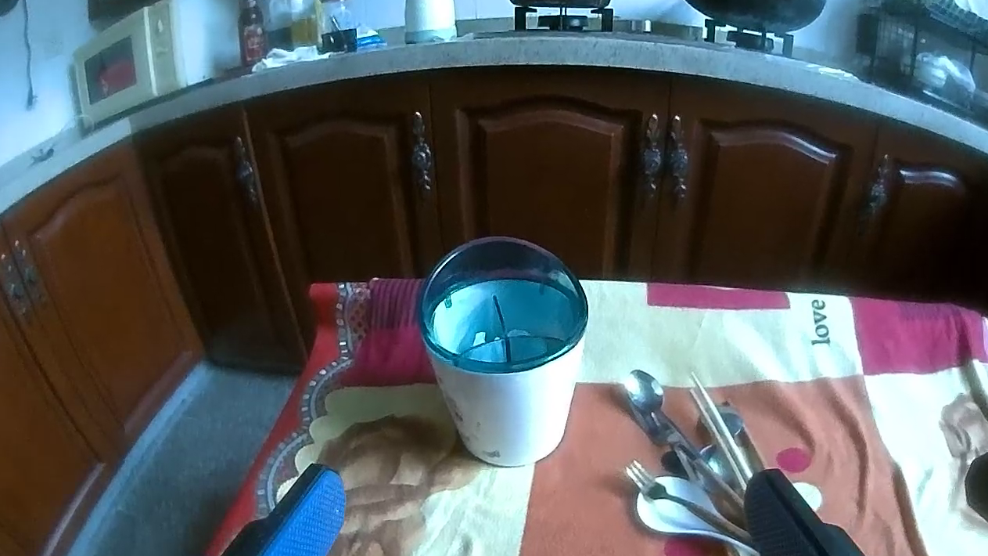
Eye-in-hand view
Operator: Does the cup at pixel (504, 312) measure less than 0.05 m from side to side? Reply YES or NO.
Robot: NO.
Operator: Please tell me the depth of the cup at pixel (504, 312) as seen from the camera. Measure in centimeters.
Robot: 38.9 cm.
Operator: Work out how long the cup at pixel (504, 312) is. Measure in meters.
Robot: 0.177 m.
